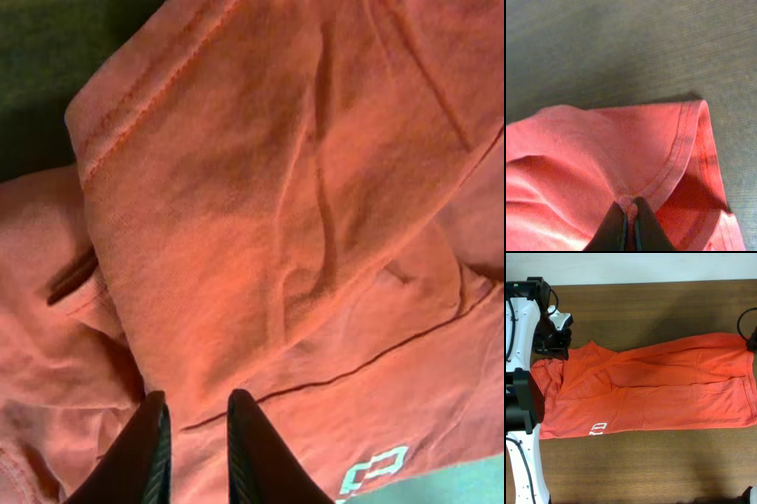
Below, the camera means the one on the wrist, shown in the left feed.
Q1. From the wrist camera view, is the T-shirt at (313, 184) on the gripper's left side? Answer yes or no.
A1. no

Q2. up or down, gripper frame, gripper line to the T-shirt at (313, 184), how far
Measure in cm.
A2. 2.7 cm up

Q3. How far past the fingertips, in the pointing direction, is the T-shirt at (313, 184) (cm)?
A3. 7.4 cm

